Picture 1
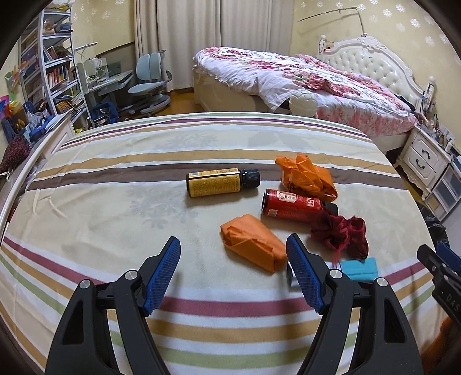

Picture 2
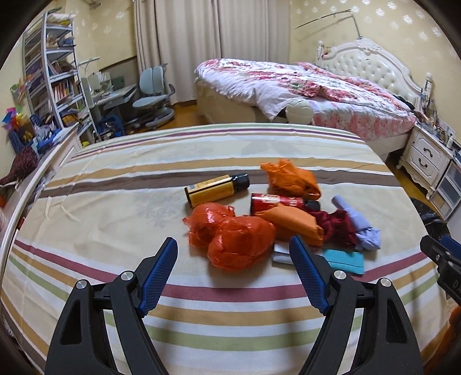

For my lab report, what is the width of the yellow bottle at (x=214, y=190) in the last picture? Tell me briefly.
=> That'd be about 2.4 cm.
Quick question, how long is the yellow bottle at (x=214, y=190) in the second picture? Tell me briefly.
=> Probably 7.1 cm.
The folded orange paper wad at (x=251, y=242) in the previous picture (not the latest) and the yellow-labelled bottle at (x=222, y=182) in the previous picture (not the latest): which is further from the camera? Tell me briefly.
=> The yellow-labelled bottle, by depth.
